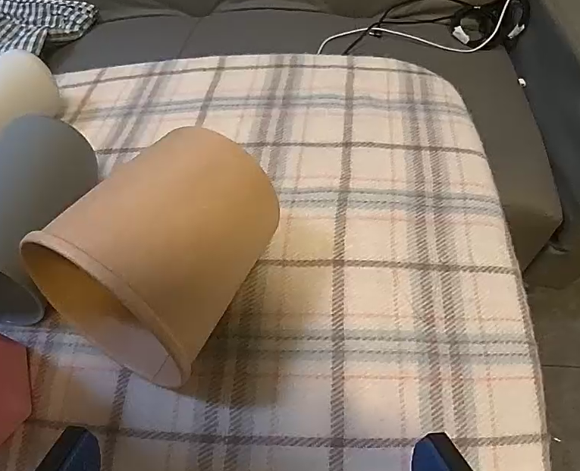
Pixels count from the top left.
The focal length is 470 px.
is the surface at (20, 226) more distant from the lens than the surface at (415, 274)

no

Is distance camera to the surface at (239, 317) smaller than 120 mm?

no

what depth is the surface at (137, 4) at
Report lengths in millimeters. Roughly is fine.

~843 mm

Is the surface at (474, 262) nearer than 320 mm to the camera or not?

yes

Can you tell how far the surface at (486, 332) is from the camera, in millimeters? Roughly is fine.

~217 mm

